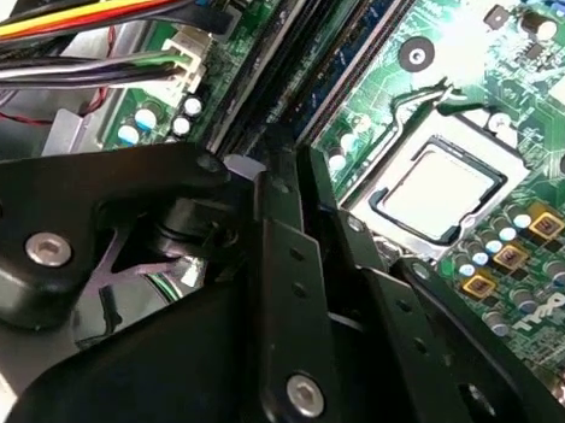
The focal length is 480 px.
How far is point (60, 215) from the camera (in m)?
0.080
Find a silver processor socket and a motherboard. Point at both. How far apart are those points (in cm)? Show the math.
Silver processor socket: at (447, 170), depth ≈ 17.4 cm
Motherboard: at (452, 52), depth ≈ 15.7 cm
Difference in the image plane ≈ 3.9 cm
Depth difference = 17.4 − 15.7 = 1.7 cm
Straight-line distance = √(difference in the image plane² + depth difference²) = √(3.9² + 1.7²) = 4.3 cm
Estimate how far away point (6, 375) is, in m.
0.065
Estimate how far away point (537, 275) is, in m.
0.203
